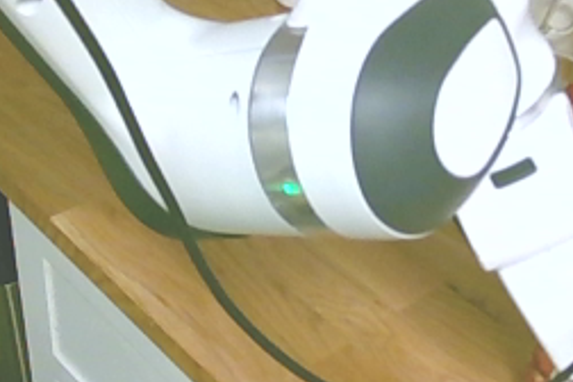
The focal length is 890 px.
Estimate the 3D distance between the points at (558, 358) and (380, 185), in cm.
15.7
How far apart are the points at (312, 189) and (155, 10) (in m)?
0.112
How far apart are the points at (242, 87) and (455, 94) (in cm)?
8.2
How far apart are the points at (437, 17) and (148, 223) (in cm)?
16.1
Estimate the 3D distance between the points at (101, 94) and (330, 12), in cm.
10.2
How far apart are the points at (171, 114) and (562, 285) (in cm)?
18.9
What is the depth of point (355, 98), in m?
0.312
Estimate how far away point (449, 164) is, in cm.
32.3
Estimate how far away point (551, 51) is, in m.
0.421
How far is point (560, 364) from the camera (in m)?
0.421
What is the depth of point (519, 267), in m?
0.408
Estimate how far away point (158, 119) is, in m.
0.370
